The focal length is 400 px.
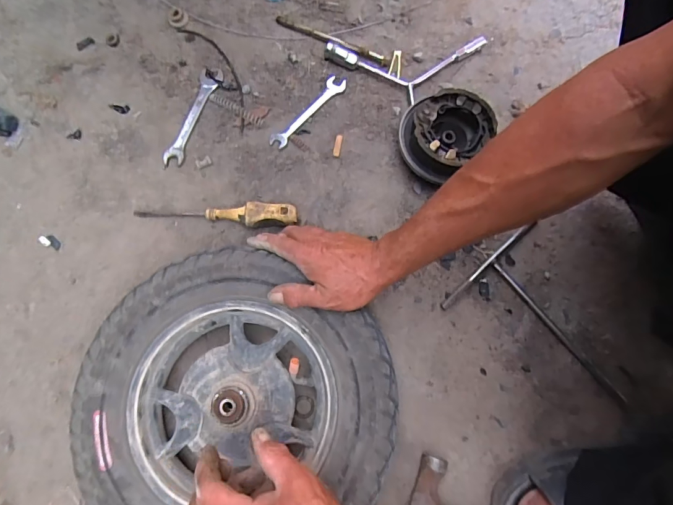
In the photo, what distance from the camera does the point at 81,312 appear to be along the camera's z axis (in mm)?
511

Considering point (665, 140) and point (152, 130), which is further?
point (152, 130)

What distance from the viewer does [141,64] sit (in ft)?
1.963

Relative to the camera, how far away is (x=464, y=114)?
53.3 cm

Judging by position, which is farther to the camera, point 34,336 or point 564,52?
point 564,52

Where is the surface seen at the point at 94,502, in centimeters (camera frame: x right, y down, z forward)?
(-23.7, 24.5, 38.9)

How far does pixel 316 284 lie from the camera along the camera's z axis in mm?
421

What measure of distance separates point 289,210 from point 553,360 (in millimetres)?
383

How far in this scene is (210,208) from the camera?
21.14 inches

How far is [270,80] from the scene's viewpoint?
1.977 ft

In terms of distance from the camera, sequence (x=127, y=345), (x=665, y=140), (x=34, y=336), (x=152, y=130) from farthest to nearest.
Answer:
(x=152, y=130)
(x=34, y=336)
(x=127, y=345)
(x=665, y=140)

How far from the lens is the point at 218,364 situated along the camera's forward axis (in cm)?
43.3

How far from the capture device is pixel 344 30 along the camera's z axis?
2.040ft

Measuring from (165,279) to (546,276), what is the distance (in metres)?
0.476

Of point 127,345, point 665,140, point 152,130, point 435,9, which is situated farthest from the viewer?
point 435,9

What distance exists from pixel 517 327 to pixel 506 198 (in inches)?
9.82

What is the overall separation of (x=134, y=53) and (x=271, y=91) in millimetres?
220

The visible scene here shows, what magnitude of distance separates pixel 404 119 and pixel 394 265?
24.6 centimetres

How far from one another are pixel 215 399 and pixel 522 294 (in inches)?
15.58

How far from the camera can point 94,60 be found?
1.968ft

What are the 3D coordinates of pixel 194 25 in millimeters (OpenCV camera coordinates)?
(-220, -351, 619)

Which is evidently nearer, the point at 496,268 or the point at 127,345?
the point at 127,345

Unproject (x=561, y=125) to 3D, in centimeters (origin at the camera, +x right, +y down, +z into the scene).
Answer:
(16.4, -9.3, 30.0)
